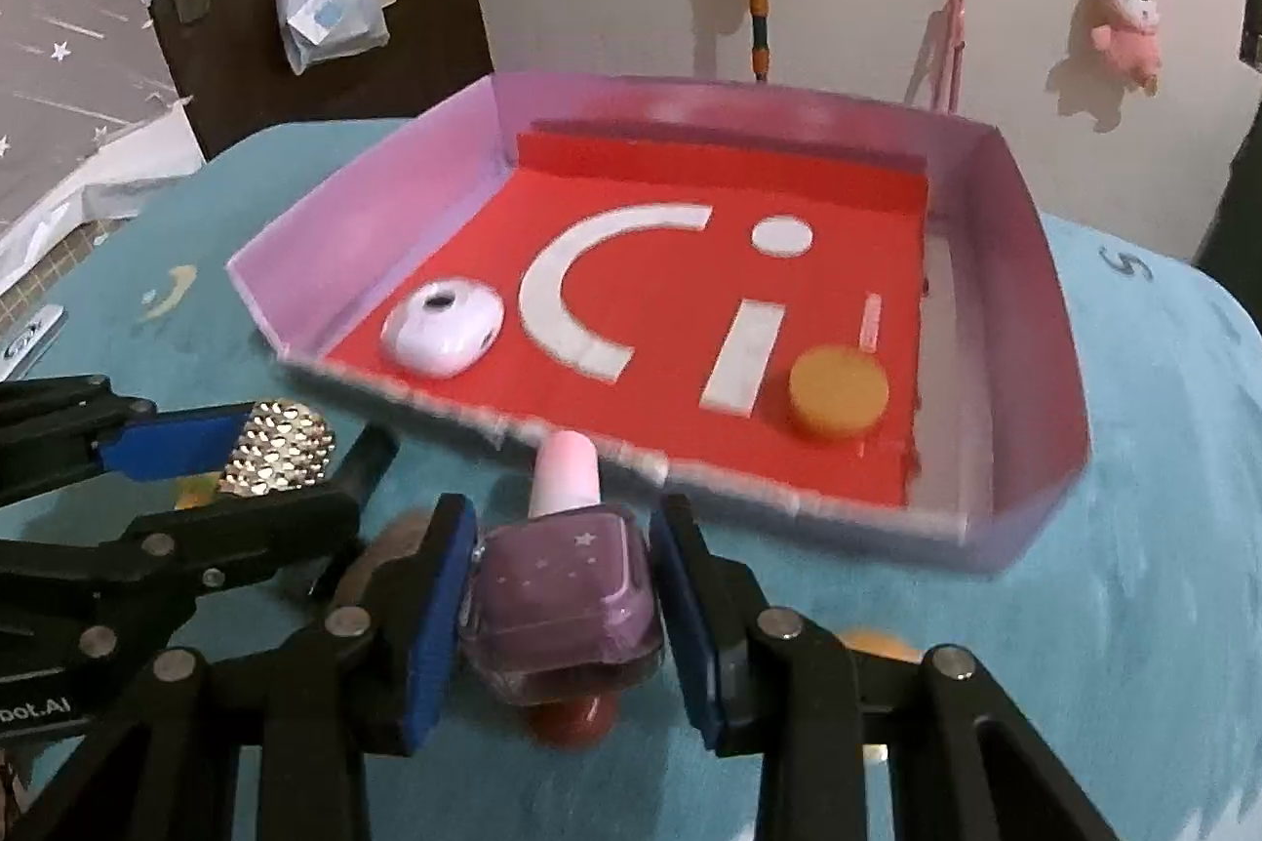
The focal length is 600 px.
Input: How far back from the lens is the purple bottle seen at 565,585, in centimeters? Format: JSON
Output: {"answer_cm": 10.0}
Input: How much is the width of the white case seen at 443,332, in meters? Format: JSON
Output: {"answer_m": 0.052}
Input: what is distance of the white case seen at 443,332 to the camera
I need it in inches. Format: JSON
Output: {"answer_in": 9.5}
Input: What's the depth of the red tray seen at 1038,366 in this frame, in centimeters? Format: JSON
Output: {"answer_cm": 15.4}
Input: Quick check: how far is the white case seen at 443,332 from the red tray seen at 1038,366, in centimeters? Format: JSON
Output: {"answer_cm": 22.6}
